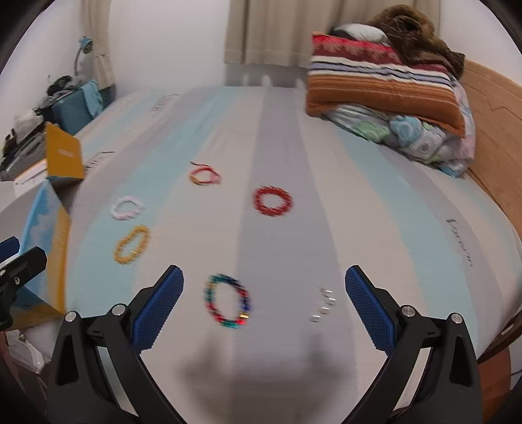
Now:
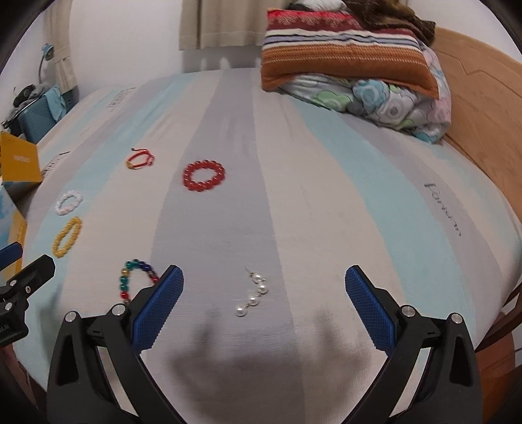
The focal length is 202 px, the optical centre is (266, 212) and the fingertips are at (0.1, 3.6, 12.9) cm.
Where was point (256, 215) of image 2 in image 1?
[322, 242]
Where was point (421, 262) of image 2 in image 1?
[439, 286]
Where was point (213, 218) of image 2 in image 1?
[287, 241]
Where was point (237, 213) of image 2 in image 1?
[307, 239]
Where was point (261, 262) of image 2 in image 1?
[328, 280]
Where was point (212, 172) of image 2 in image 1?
[280, 198]
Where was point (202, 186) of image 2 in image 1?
[273, 211]
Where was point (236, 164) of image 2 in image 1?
[299, 192]
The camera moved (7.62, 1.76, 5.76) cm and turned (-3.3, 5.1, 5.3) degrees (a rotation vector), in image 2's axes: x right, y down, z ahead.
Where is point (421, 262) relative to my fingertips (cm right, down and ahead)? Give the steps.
In image 1: (439, 286)
Lens distortion: too large to triangulate
Depth ≈ 21.3 cm
Right of the camera ≈ 21.5 cm
Down from the camera ≈ 7.0 cm
From the fingertips = (right, down, depth) − fingertips = (21.5, 7.0, 21.3) − (0.1, 3.6, 12.9) = (21.4, 3.4, 8.4) cm
If I closed now, would that point be between the fingertips? no
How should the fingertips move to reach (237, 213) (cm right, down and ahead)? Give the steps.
In image 1: (307, 239)
Lens distortion: small
Without the rotation = (307, 239) rotated by (3.3, -5.1, -5.3) degrees = (290, 224)
Disparity in x = 290 − 237 = 53 px
Pixels from centre = 290 − 266 = 24 px
Depth = (focal length × move right − pixels from centre × move ahead) ÷ disparity = (202 × 7.62 − 24 × 5.76) ÷ 53 = (1539.24 − 138.24) ÷ 53 = 1401 ÷ 53 = 26.4 cm
Right of the camera = (x − centre x) × depth ÷ focal length = (237 − 266) × 26.4 ÷ 202 = -3.8 cm
Down from the camera = (y − centre y) × depth ÷ focal length = (213 − 212) × 26.4 ÷ 202 = 0.1 cm
From the fingertips = (right, down, depth) − fingertips = (-3.8, 0.1, 26.4) − (0.1, 3.6, 12.9) = (-3.9, -3.5, 13.5) cm
If I closed now, would that point be between the fingertips? no
